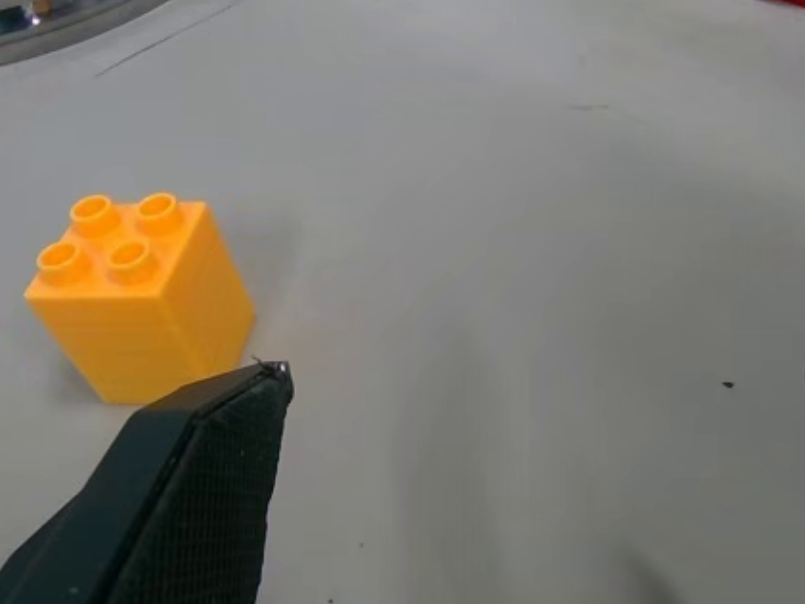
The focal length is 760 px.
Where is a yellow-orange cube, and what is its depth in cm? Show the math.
Pixel: (142, 293)
Edges: (51, 333), (228, 251)
Size in pixels = sqrt((228 - 51)^2 + (333 - 251)^2) = 195 px
Real size: about 4.1 cm
Distance from the camera = focal length * real size / size in pixels = 760 * 4.1 / 195 = 16.0 cm
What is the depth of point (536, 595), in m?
0.138
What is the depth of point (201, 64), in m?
0.302
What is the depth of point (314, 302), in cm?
20.2
